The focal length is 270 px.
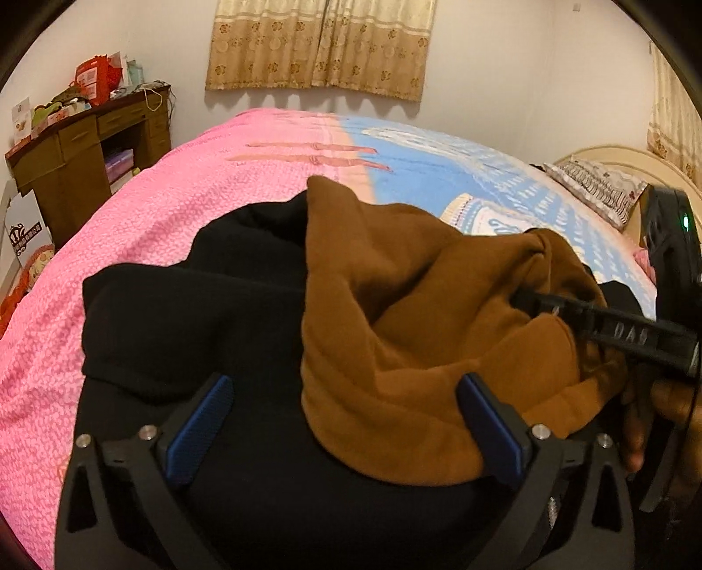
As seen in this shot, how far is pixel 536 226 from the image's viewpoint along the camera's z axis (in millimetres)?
349

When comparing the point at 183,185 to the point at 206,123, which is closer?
the point at 183,185

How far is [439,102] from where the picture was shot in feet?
4.41

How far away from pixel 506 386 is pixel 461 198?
1.082 feet

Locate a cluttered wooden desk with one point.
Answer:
[88, 149]

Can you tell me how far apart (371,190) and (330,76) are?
1483 millimetres

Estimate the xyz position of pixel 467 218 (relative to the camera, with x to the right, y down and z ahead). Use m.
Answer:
(0.159, -0.100, 0.301)

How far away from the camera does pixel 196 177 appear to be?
0.933ft

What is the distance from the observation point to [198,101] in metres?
1.23

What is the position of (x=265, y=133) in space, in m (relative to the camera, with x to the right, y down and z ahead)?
(-0.167, -0.356, 0.488)

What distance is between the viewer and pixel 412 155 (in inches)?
18.95

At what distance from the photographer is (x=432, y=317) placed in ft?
0.36

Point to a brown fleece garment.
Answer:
[417, 307]

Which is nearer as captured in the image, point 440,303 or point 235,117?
point 440,303

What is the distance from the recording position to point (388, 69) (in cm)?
117.0

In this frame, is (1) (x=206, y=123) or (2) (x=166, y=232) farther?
(1) (x=206, y=123)

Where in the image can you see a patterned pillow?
(597, 184)

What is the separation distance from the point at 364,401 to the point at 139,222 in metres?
0.26

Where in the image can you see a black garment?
[198, 316]

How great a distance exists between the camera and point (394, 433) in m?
0.08

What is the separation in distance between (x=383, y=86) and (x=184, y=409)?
180.4 cm
